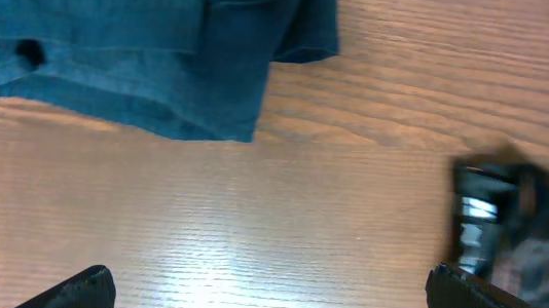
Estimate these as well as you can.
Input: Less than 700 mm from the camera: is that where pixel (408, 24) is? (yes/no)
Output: Yes.
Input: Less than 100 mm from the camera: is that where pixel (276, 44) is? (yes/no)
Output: No.
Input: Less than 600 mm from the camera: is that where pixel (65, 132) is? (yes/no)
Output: Yes.
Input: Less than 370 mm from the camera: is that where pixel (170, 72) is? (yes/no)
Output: Yes.
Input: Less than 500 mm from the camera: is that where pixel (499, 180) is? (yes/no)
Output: Yes.
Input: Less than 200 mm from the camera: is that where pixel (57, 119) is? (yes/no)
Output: No.
